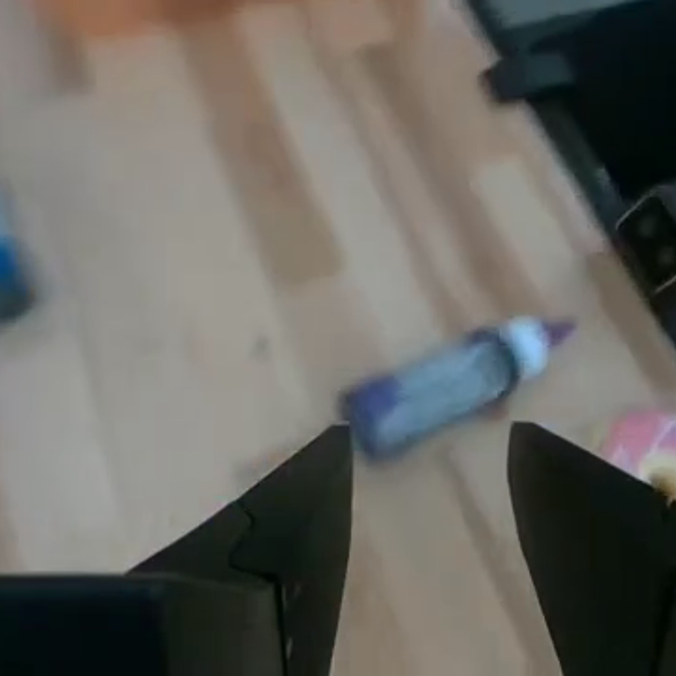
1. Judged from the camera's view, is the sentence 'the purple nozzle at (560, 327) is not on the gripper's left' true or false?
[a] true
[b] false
[a]
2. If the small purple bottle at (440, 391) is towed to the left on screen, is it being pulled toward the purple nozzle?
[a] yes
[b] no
[b]
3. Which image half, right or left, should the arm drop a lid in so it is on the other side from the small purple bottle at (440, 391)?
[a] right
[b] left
[b]
